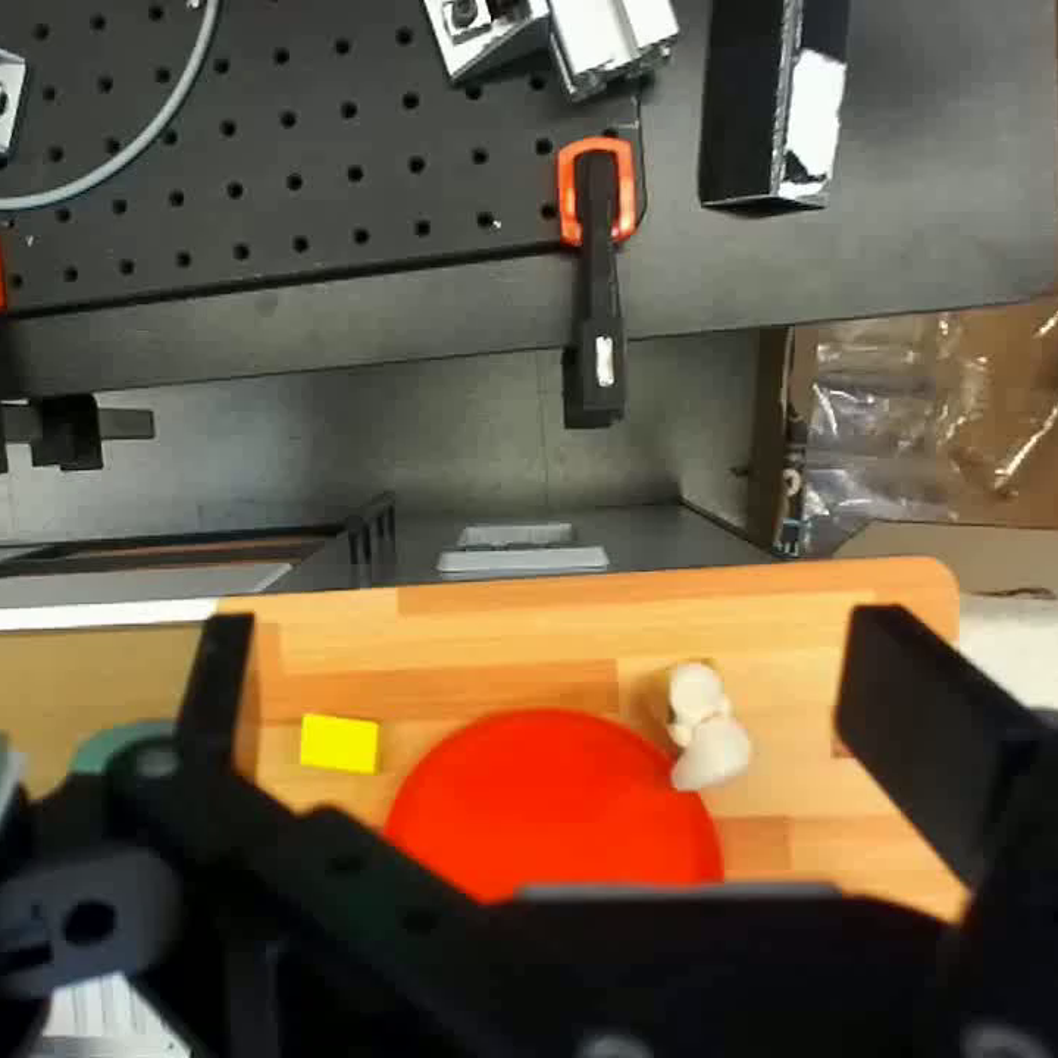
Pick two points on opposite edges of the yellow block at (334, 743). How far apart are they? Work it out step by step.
True size ≈ 4.2 cm
Opposite edges: (300, 739), (376, 749)
Size in pixels = √((376 − 300)² + (749 − 739)²) = 77 px
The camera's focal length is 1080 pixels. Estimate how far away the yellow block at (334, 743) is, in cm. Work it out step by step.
Depth = focal length × true size / size in pixels = 1080 × 4.2 / 77 = 58.9 cm
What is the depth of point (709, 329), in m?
0.455
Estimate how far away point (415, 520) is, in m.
1.160
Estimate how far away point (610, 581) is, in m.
0.591
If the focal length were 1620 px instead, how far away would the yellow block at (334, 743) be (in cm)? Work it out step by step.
Depth = focal length × true size / size in pixels = 1620 × 4.2 / 77 = 88.4 cm
